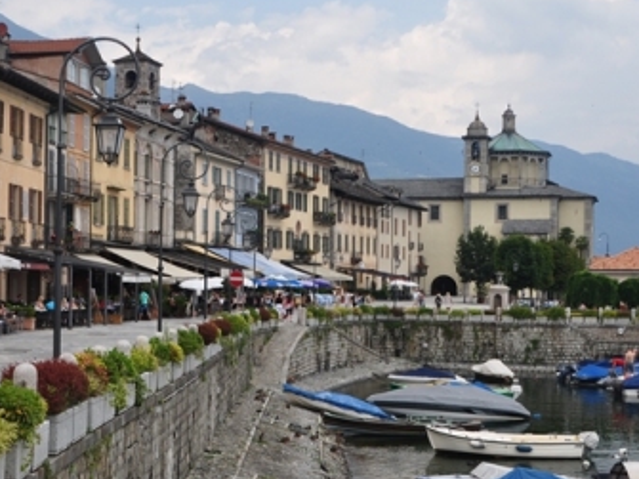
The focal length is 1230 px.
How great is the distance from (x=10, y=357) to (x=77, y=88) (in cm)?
3164

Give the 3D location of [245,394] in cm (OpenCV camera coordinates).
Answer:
(-271, 563, 4462)

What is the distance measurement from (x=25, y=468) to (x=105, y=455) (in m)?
4.93

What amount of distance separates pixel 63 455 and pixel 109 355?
14.1 feet

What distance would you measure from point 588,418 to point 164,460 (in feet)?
124

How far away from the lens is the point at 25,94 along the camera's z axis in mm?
51209

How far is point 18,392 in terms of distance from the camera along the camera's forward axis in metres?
12.0

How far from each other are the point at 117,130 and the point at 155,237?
1994 inches

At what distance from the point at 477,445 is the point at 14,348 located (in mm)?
18447

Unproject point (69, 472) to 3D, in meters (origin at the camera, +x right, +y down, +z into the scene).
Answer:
(-2.96, 2.76, 14.34)

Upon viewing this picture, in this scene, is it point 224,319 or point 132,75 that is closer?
point 224,319

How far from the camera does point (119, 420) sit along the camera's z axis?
17729 mm

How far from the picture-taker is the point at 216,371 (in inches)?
1348

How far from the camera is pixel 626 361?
249 ft

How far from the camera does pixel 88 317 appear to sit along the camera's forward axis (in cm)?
4361

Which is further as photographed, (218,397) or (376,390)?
(376,390)

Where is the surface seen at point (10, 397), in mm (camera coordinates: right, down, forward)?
(-3045, 1561, 11913)

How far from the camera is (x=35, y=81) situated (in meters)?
52.4

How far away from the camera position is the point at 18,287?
1996 inches

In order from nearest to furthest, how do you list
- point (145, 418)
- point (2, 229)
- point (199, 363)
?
point (145, 418) < point (199, 363) < point (2, 229)

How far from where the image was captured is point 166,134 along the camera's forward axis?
71438 millimetres

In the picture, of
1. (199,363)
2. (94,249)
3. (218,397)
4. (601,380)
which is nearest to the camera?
(199,363)

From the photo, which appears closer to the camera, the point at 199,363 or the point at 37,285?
the point at 199,363
